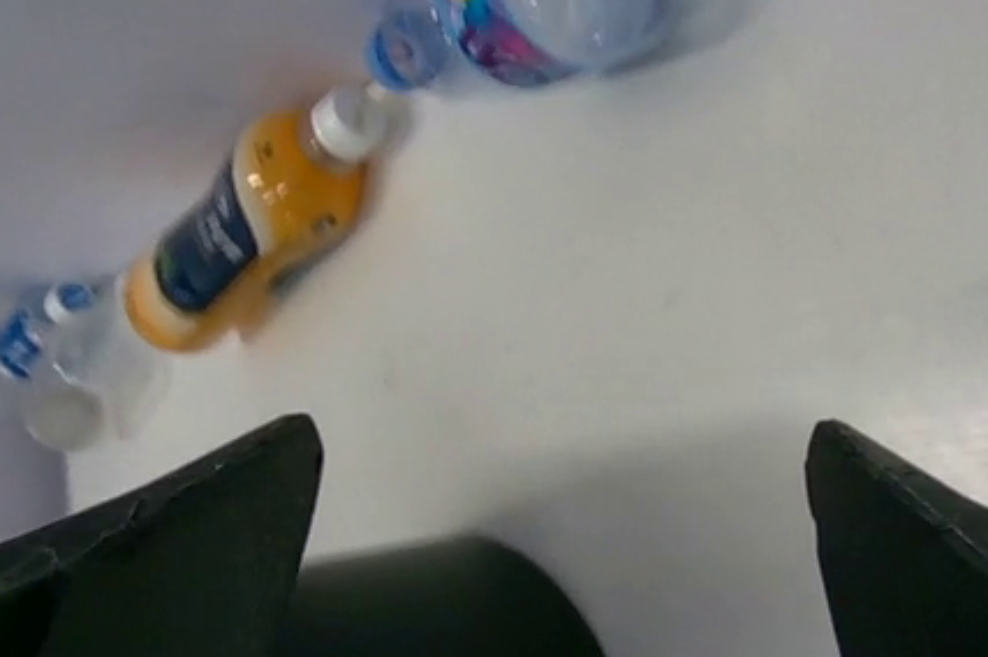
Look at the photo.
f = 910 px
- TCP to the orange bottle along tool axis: 237 millimeters
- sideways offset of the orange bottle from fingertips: Left 143 millimeters
